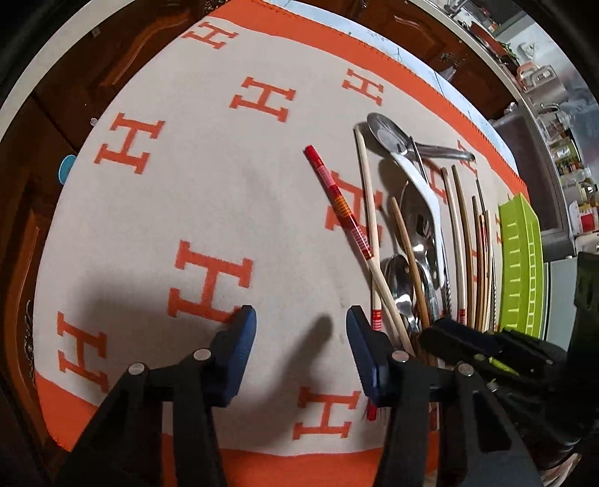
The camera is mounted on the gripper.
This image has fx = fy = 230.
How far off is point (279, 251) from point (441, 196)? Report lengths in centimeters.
17.8cm
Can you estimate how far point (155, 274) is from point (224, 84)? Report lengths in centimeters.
15.5cm
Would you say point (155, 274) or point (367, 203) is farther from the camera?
Point (367, 203)
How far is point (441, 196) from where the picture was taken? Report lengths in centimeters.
19.7cm
